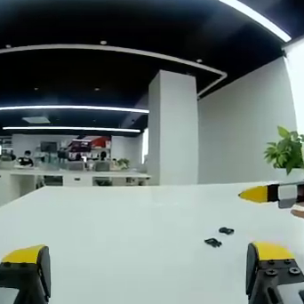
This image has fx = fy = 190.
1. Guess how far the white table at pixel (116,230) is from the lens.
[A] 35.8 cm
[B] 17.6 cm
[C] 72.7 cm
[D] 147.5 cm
A
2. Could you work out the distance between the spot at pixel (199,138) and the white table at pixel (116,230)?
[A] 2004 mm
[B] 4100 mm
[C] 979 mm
B
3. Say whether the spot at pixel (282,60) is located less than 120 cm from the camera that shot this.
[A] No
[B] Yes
A
